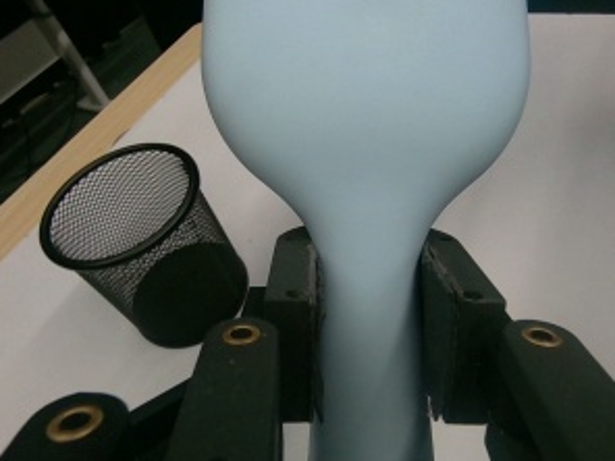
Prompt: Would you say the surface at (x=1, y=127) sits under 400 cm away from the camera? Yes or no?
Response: yes

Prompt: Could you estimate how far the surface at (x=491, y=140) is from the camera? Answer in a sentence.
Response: The camera sees the surface at (x=491, y=140) at a depth of 8.7 cm.

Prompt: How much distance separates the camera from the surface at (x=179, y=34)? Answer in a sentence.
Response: Measured from the camera, the surface at (x=179, y=34) is 150.0 cm away.

